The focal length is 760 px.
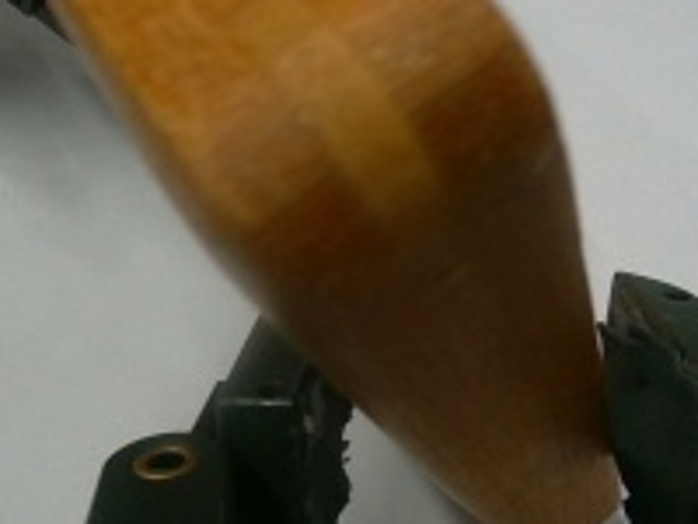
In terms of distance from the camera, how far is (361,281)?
0.05 m

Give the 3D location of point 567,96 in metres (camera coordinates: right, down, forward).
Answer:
(0.067, -0.050, 0.229)

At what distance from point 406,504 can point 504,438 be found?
7.2 centimetres

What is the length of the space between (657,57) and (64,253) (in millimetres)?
190

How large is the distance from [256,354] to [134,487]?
2.0 cm

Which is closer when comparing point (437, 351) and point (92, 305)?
point (437, 351)

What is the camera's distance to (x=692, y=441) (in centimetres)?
7.1

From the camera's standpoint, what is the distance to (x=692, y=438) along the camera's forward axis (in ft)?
0.23

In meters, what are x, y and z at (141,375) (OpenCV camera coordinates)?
(-0.043, 0.024, 0.161)

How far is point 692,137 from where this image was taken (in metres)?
0.22

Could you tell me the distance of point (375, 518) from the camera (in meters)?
0.14

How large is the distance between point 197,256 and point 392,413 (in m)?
0.12

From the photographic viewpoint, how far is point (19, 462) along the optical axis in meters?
0.15

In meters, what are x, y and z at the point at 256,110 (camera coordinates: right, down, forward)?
(-0.005, -0.009, 0.046)

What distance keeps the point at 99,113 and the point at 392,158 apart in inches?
7.54

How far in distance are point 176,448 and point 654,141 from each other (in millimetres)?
185

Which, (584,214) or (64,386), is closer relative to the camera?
(64,386)

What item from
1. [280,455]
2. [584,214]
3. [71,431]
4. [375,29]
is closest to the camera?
[375,29]

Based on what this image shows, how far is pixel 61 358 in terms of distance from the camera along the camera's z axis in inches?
6.47

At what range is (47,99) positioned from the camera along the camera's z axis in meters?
0.22

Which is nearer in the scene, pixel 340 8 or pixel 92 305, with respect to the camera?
pixel 340 8

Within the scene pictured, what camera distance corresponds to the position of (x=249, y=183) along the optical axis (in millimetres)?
46

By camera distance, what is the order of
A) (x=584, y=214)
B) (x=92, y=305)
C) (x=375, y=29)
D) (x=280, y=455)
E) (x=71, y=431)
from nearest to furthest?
1. (x=375, y=29)
2. (x=280, y=455)
3. (x=71, y=431)
4. (x=92, y=305)
5. (x=584, y=214)
